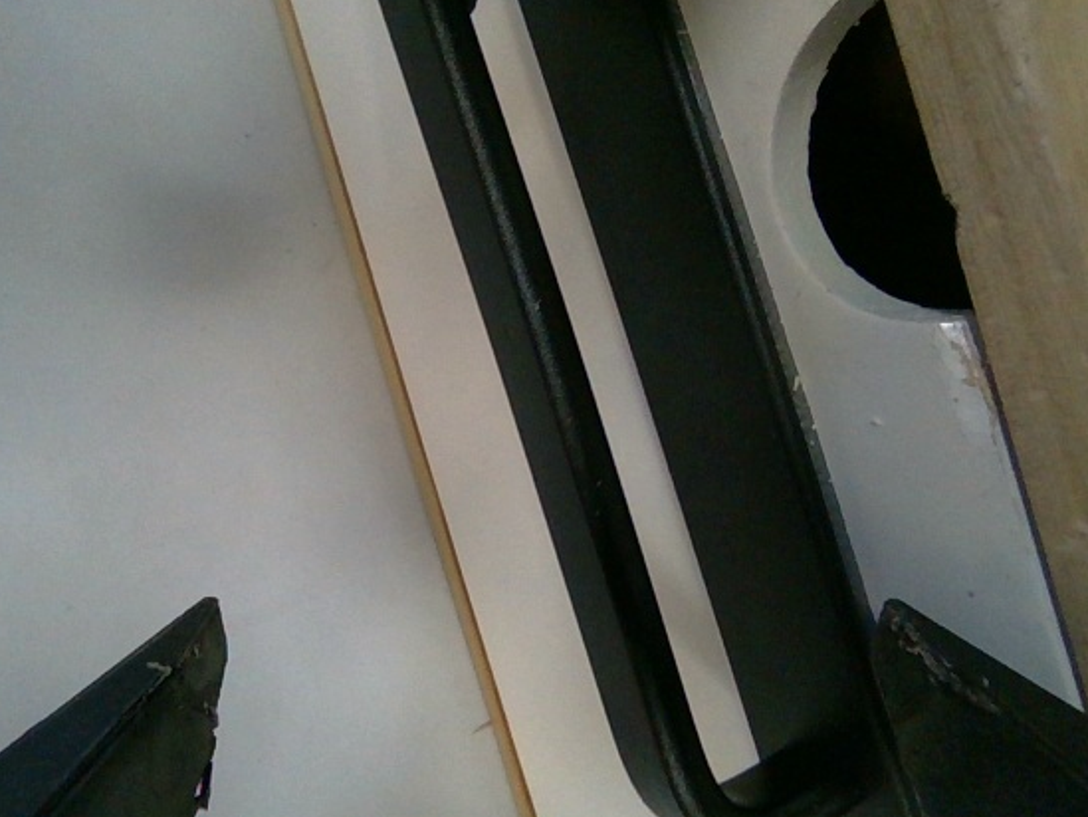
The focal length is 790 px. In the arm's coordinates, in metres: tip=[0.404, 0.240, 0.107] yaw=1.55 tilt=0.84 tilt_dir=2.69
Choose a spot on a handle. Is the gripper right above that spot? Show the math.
Handle: pixel (750, 816)
Spot straight below the gripper: (267, 616)
Error right in the image ≈ 0.035 m
Error up in the image ≈ -0.026 m
Image right, in the arm's axes = (cos(yaw), sin(yaw)) = (cos(1.55), sin(1.55)) = (0.021, 1.000)
Image up, in the arm's axes = (-sin(yaw), cos(yaw)) = (-1.000, 0.021)
Move = error right × image right + error up × image up = 0.035 × (0.021, 1.000) + (-0.026) × (-1.000, 0.021) = (0.027, 0.034) m
Goal = tip + move = (0.404, 0.240) + (0.027, 0.034) = (0.431, 0.274) m
Distance to move = √(0.027² + 0.034²) = 0.043 m
Lined up (within 0.02 m)? 0.043 ≥ 0.02, so no
